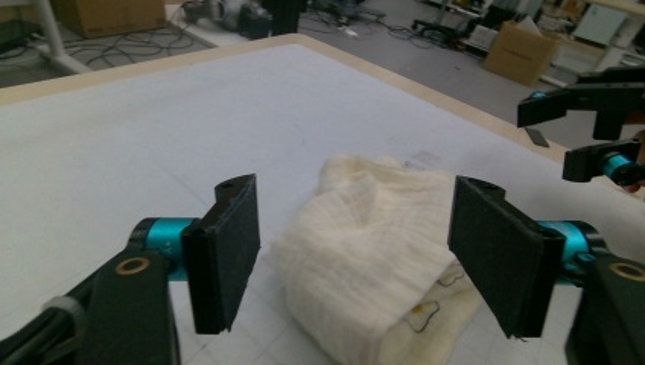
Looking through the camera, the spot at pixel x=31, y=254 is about 187 millimeters away.
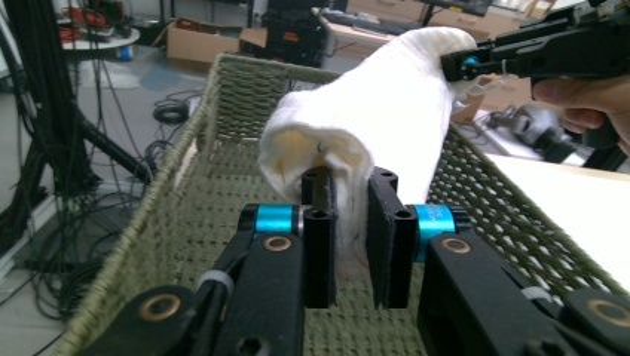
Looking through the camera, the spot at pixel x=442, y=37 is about 282 millimeters away.
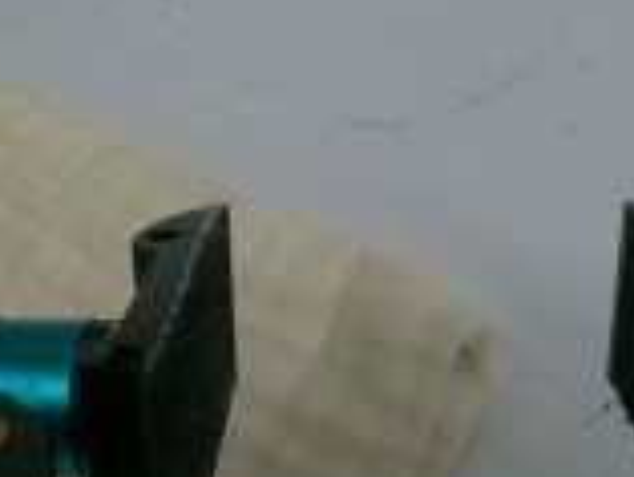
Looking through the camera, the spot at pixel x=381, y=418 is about 133 millimeters away.
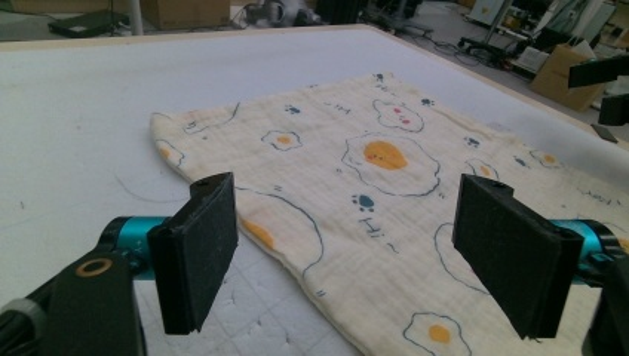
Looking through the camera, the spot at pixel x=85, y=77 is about 262 millimeters away.
